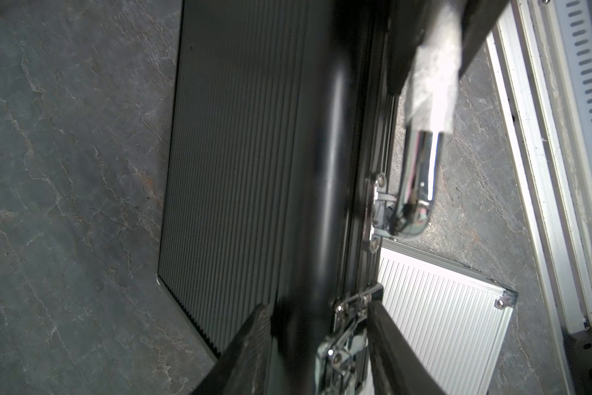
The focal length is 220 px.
The hand-frame displacement from the fingertips to the chrome latch at (343, 344) is 1 cm to the right, 0 cm down and 1 cm back.
